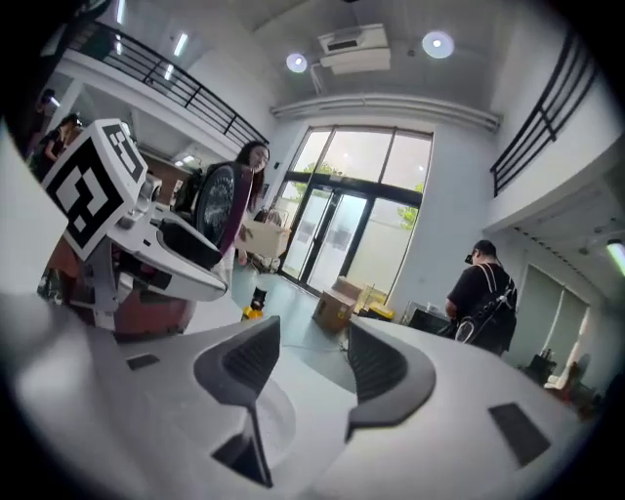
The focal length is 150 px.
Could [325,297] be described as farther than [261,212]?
No

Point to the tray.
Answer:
(276, 422)

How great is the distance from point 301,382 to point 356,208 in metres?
3.072

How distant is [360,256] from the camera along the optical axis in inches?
110.76

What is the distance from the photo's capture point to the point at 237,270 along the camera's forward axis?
9.577 ft

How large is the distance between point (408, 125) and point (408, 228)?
2483 millimetres

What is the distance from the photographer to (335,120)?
3.320 metres

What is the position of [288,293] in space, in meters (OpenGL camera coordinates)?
(-0.485, -0.905, -2.780)

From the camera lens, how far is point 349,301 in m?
2.105

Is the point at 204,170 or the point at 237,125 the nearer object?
the point at 204,170

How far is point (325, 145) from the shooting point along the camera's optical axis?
3544mm

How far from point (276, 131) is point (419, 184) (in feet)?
15.100

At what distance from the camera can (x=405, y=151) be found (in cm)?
259.9

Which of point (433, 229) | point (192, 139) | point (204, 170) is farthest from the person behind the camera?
point (192, 139)

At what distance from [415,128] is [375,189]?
191.3 cm

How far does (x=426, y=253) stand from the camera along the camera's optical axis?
2055mm

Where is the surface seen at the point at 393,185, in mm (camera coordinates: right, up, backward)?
(1631, 1274, -2683)

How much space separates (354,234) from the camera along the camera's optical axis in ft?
9.584
